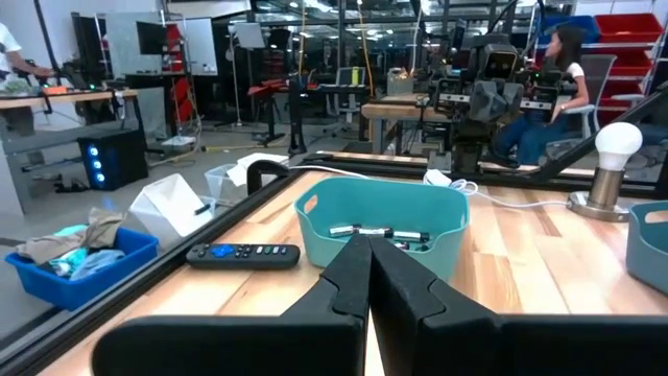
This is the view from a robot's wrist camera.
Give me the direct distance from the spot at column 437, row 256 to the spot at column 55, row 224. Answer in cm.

~236 centimetres

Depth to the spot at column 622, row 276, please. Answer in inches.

~15 inches

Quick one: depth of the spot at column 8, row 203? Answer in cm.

~204 centimetres

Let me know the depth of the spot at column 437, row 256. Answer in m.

~0.35 metres

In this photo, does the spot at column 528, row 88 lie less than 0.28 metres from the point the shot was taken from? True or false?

false

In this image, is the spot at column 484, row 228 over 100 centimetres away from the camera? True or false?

false

